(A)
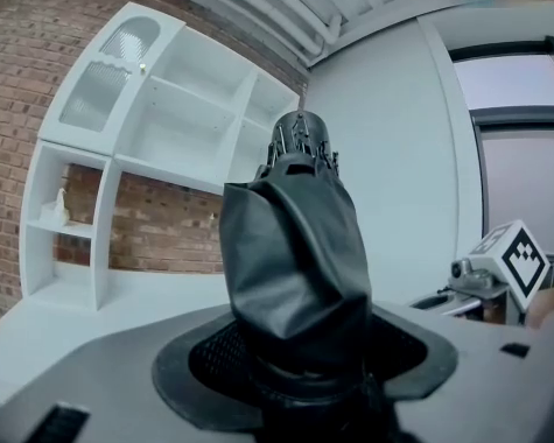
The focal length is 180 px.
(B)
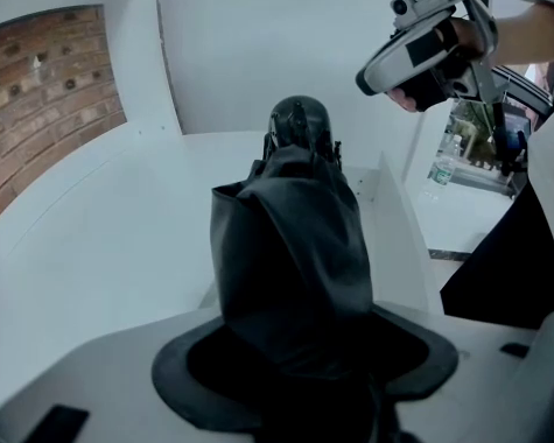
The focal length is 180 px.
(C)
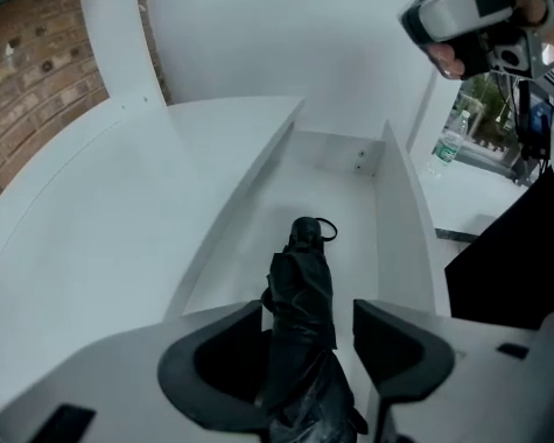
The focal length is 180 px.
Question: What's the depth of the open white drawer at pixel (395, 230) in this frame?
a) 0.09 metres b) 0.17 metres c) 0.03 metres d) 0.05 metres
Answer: b

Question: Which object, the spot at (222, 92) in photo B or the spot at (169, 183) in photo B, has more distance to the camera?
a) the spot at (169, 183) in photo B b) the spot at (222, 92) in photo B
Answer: b

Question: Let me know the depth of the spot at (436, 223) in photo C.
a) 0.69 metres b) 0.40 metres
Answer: a

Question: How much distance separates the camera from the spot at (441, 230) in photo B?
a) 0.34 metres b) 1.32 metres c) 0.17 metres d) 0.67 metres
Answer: d

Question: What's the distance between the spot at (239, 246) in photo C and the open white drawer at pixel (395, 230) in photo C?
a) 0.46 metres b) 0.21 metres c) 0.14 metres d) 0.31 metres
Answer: b

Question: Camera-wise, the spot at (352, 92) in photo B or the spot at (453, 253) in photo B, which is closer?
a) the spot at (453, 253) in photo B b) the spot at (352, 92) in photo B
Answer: b

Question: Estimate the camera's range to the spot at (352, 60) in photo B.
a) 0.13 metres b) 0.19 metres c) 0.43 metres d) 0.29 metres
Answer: c

